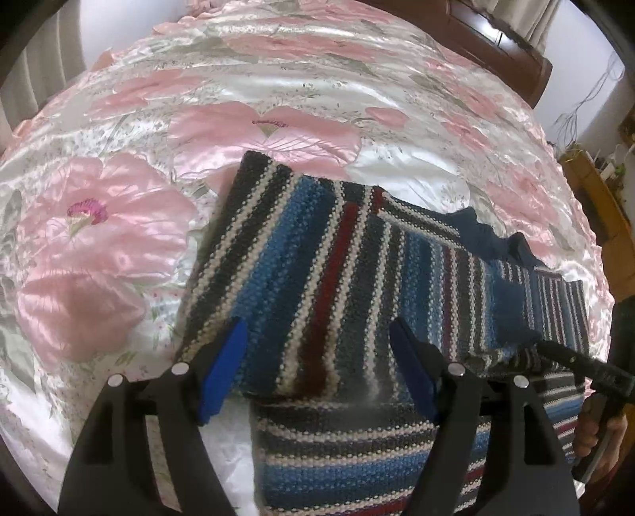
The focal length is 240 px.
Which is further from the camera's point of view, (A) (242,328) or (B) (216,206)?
(B) (216,206)

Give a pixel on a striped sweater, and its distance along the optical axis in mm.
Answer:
(317, 257), 172 mm

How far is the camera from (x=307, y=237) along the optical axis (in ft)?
0.578

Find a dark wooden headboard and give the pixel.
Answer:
(496, 44)

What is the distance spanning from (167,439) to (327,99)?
37.2 centimetres

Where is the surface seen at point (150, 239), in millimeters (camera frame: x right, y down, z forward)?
(-121, -16, 145)

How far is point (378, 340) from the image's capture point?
6.05 inches

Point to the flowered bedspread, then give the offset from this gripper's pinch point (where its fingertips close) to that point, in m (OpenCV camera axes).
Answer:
(119,238), offset (-0.147, -0.051, 0.005)

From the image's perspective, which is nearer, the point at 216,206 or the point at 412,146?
the point at 216,206

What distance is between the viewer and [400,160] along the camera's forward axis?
0.266 metres

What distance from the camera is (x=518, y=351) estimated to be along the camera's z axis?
0.600 feet

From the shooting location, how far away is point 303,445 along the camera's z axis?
0.366 ft

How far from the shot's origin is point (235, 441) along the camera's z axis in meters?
0.108

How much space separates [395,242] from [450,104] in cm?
52.8

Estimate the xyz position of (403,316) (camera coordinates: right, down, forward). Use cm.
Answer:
(6.3, 4.1, 16.9)

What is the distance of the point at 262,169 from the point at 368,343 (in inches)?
6.12

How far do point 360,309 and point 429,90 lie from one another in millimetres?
605

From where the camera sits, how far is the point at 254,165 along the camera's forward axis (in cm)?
18.7

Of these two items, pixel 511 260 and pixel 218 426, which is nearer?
pixel 218 426

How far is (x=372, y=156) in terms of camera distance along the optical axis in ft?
0.831
